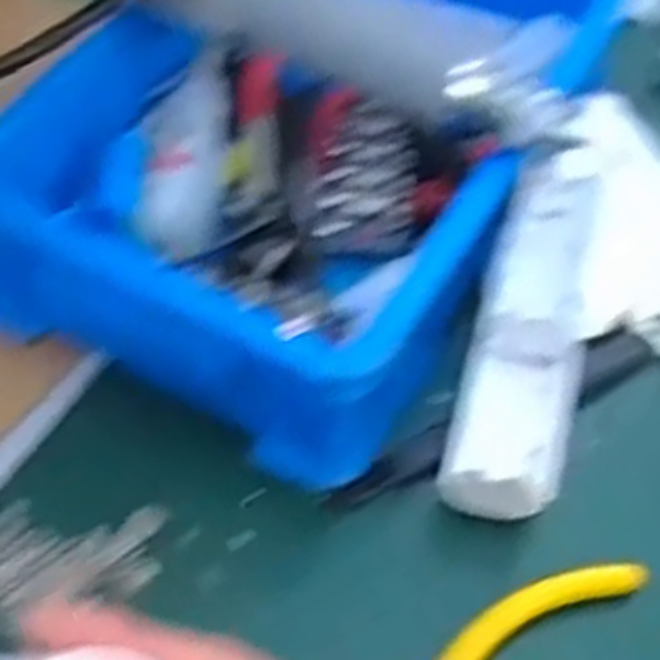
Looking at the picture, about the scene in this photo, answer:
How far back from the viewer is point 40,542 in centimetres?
43.0

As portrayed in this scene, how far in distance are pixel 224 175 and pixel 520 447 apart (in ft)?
0.55

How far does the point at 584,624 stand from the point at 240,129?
0.785ft

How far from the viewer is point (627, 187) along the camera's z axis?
53.6 cm

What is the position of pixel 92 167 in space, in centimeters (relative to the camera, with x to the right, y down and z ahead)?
(-8.7, -5.9, 47.1)

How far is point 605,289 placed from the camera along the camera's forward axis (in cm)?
51.4

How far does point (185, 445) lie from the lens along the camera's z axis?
46.2cm

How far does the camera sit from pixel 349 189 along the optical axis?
49.4 centimetres

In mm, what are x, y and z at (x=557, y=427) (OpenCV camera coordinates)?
(79, 34, 446)

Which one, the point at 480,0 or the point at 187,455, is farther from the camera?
the point at 480,0

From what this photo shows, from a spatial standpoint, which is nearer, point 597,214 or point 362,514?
point 362,514

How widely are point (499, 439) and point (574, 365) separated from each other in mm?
47

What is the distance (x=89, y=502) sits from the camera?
0.44 metres

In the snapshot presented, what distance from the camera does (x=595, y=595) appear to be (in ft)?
1.39

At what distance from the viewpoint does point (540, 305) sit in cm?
47.0

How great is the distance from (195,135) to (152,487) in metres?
0.15

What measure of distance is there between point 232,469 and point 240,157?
135 millimetres

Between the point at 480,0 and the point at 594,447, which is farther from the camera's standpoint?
the point at 480,0

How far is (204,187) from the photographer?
507 millimetres

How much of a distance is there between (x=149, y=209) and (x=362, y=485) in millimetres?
133

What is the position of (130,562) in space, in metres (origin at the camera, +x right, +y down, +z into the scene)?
(-0.067, 0.078, 0.426)
